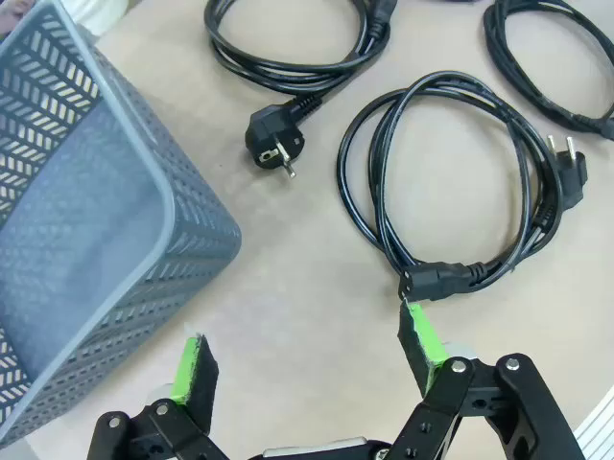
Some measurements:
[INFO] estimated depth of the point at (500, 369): 8.9 centimetres
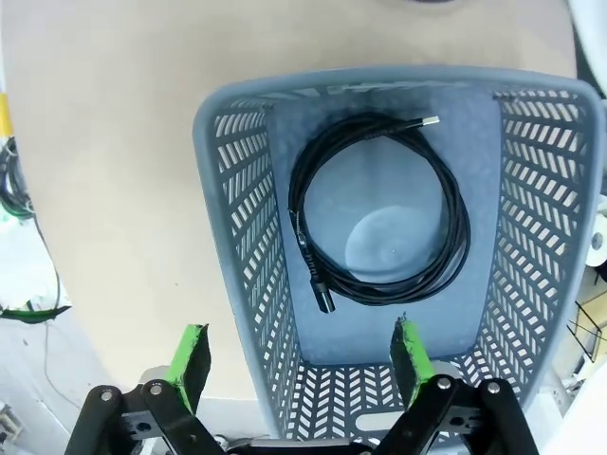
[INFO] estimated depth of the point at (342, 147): 25.7 centimetres
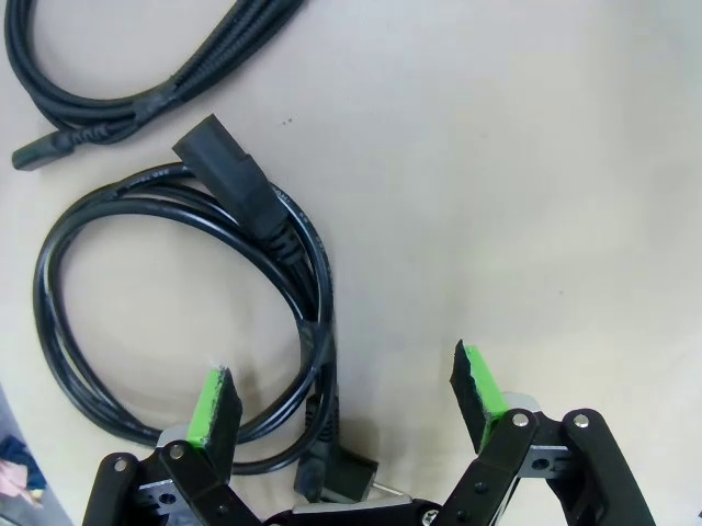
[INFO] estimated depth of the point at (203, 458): 8.9 centimetres
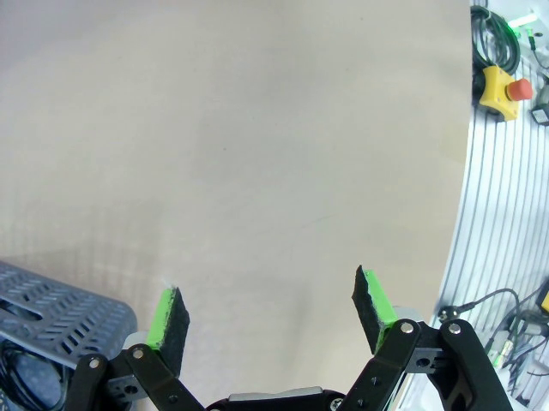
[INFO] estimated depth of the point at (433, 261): 30.6 centimetres
